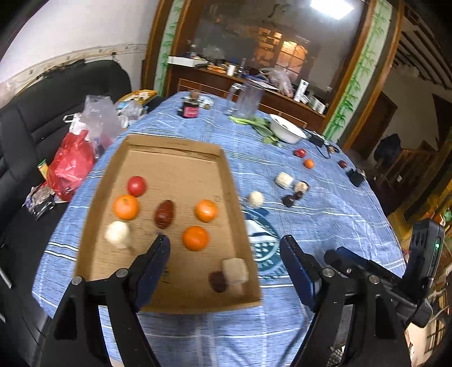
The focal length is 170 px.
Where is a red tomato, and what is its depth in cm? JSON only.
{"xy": [136, 185], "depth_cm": 23.4}
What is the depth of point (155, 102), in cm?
107.0
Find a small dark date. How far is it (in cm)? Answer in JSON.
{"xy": [217, 281], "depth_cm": 19.3}
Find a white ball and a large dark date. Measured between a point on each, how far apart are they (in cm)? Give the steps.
White ball: pixel (117, 233), depth: about 17.5 cm
Large dark date: pixel (163, 214), depth: about 21.7 cm
Gap in the image plane: about 5.3 cm
Depth gap = 21.7 - 17.5 = 4.2 cm
Straight-line distance = sqrt(gap in the image plane^2 + depth gap^2) = sqrt(5.3^2 + 4.2^2) = 6.8 cm
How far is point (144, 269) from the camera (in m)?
0.077
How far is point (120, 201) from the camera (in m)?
0.201
